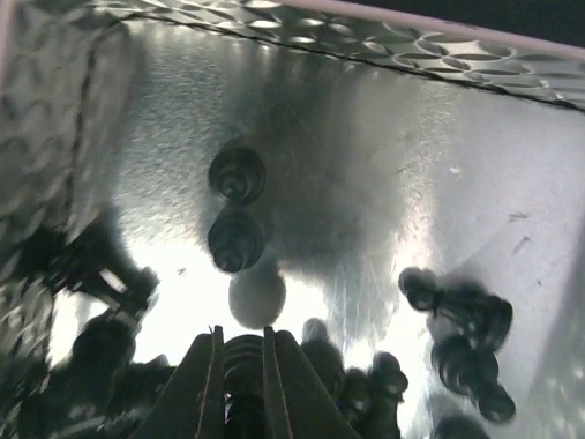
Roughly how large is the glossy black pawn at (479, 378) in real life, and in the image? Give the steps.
True span: about 2.5 cm
Endpoints: (436, 344), (515, 407)
Span in the image = sqrt((515 - 436)^2 + (407 - 344)^2) = 101 px
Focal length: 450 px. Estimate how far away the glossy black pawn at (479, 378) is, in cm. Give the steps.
Depth = focal length * true span / span in the image = 450 * 2.5 / 101 = 11.1 cm
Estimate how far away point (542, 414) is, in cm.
12.9
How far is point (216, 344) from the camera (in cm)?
8.3
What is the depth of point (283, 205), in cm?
12.7
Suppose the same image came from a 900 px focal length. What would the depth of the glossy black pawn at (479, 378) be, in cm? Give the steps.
Depth = focal length * true span / span in the image = 900 * 2.5 / 101 = 22.3 cm
